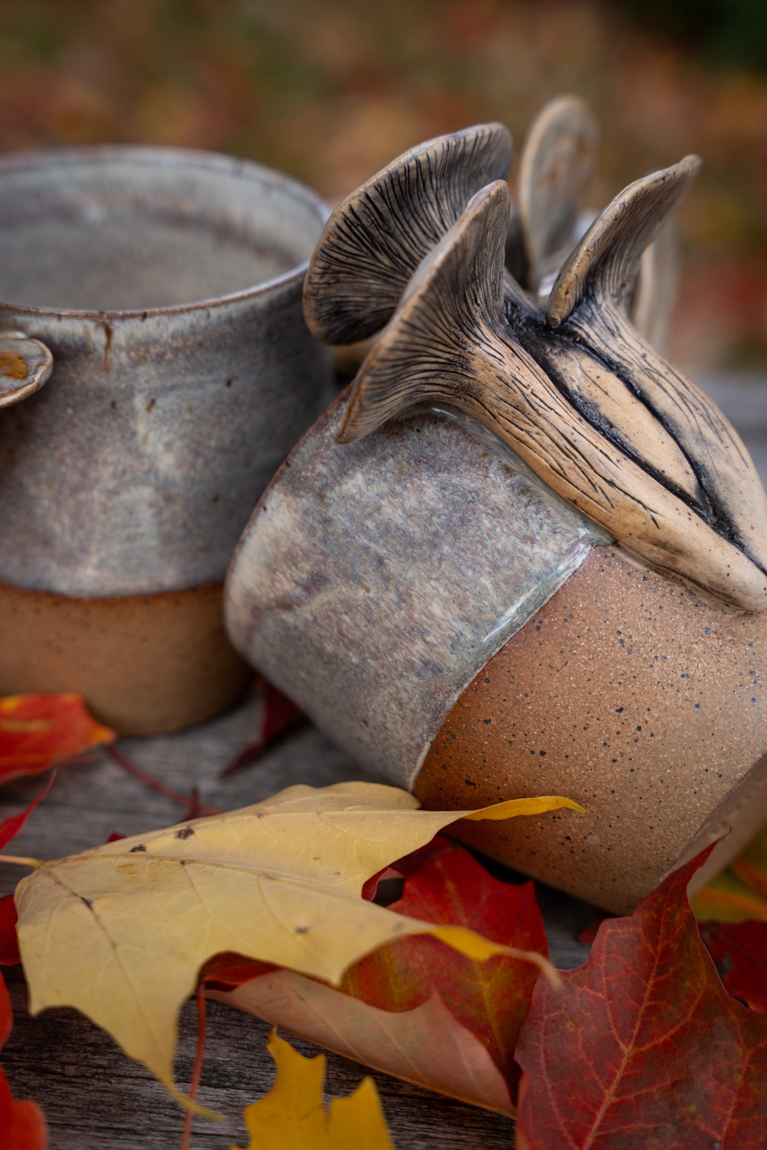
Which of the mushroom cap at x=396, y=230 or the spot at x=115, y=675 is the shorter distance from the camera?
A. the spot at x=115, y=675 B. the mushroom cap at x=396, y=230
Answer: B
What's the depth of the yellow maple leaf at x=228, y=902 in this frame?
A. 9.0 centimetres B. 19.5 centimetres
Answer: B
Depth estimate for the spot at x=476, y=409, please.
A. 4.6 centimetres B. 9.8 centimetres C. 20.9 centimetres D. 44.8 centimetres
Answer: C
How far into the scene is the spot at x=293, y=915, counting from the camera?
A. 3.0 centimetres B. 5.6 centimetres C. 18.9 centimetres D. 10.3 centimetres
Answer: C
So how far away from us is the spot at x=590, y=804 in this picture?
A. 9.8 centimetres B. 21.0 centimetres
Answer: B
